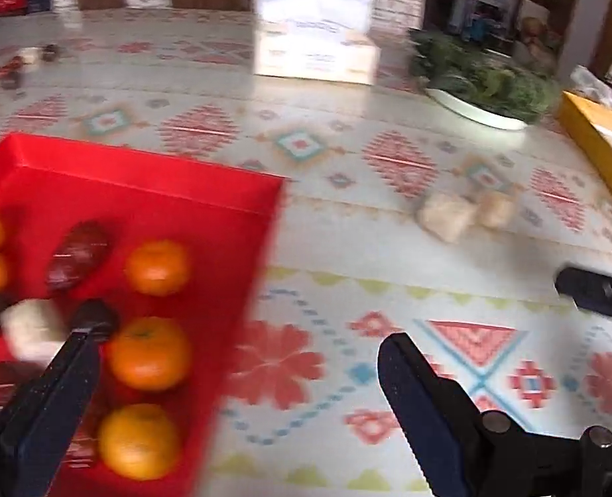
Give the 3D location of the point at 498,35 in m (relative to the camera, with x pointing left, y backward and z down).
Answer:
(-1.910, -3.183, -1.945)

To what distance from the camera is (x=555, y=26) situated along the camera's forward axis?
2.579 meters

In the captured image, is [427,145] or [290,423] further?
[427,145]

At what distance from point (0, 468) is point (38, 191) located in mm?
268

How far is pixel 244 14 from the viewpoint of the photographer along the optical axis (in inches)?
25.01

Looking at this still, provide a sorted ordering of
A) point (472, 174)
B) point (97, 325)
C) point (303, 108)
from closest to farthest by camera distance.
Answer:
point (97, 325) → point (472, 174) → point (303, 108)

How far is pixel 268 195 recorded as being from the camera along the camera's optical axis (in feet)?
0.873

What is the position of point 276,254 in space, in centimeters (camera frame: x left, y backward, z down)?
(1.9, -26.1, 0.4)

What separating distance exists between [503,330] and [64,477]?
10.43 inches

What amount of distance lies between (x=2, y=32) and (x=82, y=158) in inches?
23.40

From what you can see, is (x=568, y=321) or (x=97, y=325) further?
(x=568, y=321)

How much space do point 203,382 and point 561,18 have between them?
373.5 cm

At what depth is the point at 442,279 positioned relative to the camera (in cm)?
26.9

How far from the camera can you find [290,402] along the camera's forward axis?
0.640 ft

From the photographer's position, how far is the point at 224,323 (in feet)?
0.714

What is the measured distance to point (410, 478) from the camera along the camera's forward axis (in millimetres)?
175

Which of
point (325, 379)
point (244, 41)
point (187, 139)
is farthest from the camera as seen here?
point (244, 41)

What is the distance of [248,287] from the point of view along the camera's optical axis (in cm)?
23.7

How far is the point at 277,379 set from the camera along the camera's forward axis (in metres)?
0.203

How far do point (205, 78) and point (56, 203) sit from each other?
24.6 centimetres

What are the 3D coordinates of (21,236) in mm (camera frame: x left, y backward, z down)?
(193, -229, -6)

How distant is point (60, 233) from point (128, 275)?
0.078 meters

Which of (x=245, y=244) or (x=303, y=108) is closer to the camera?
(x=245, y=244)
